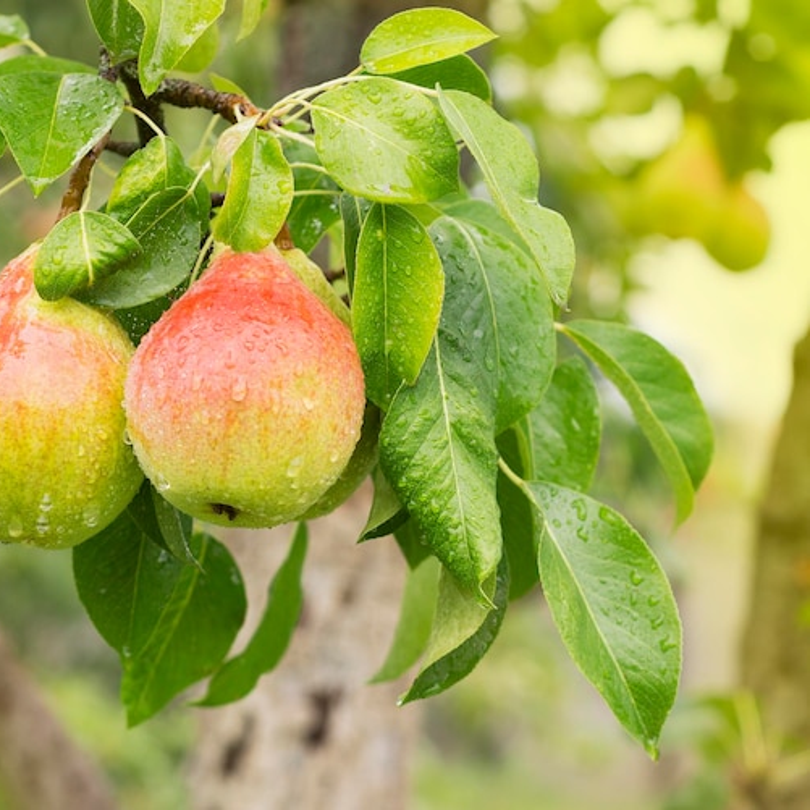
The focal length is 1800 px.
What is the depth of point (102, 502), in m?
0.592
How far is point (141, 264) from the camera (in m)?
0.605
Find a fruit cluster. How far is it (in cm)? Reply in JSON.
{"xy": [138, 409], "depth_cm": 57.2}
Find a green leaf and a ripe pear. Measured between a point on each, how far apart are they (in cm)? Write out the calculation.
Green leaf: at (448, 448), depth: about 58.4 cm
Ripe pear: at (23, 416), depth: about 57.5 cm
Gap across the image: about 13.7 cm
Depth gap = 58.4 - 57.5 = 0.9 cm
Straight-line distance = sqrt(gap across the image^2 + depth gap^2) = sqrt(13.7^2 + 0.9^2) = 13.7 cm
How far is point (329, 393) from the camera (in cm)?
57.6
